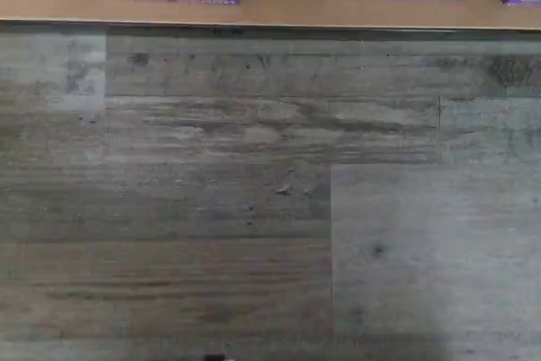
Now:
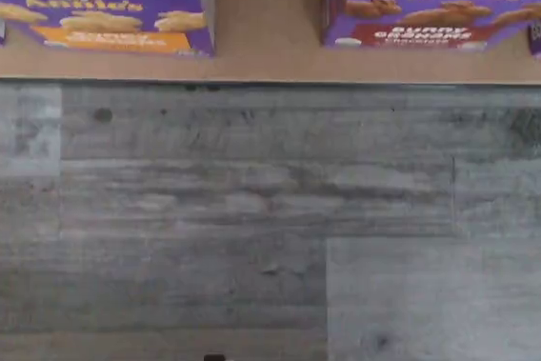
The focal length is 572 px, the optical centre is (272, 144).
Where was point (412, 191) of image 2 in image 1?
[404, 125]
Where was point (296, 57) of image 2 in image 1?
[307, 5]
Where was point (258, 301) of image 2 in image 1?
[273, 216]
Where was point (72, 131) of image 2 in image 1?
[115, 73]
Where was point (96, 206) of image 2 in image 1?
[135, 135]
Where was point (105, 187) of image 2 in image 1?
[142, 119]
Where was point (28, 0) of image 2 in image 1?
out of view
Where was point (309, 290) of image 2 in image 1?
[316, 208]
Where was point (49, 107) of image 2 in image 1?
[95, 52]
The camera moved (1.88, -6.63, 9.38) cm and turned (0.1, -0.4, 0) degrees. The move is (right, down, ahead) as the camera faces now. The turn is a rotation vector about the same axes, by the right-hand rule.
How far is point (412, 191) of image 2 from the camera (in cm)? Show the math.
In image 1: (404, 125)
Lens distortion: small
Without the rotation = (404, 125) rotated by (-0.1, 0.4, 0) degrees = (408, 126)
Disparity in y = 126 - 191 = -65 px
Pixels from centre = 126 - 144 = -18 px
Depth = (focal length * move down - pixels from centre * move ahead) / disparity = (572 * (-6.63) - (-18) * 9.38) / (-65) = (-3792.36 - (-168.84)) / (-65) = -3623.52 / (-65) = 55.7 cm
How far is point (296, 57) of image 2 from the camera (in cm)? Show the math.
In image 1: (307, 5)
Lens distortion: small
Without the rotation = (307, 5) rotated by (-0.1, 0.4, 0) degrees = (311, 6)
Disparity in y = 6 - 57 = -51 px
Pixels from centre = 6 - 144 = -138 px
Depth = (focal length * move down - pixels from centre * move ahead) / disparity = (572 * (-6.63) - (-138) * 9.38) / (-51) = (-3792.36 - (-1294.44)) / (-51) = -2497.92 / (-51) = 49.0 cm
